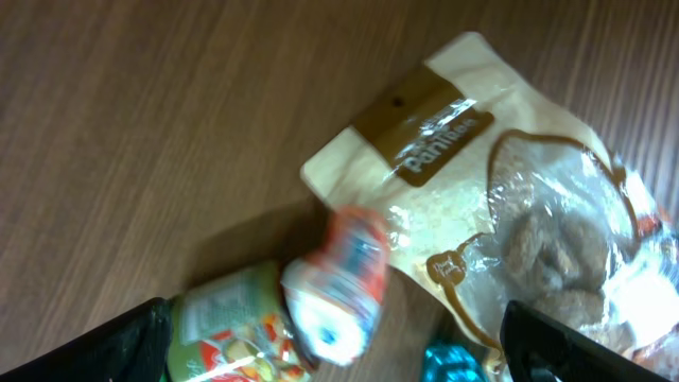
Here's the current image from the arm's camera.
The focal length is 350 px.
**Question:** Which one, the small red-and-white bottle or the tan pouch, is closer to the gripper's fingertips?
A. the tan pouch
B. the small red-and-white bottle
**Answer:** B

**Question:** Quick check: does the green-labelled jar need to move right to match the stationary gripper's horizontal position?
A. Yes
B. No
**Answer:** A

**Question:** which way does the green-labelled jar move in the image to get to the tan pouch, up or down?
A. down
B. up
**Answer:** B

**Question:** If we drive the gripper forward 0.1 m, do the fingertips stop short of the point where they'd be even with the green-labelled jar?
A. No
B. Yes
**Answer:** A

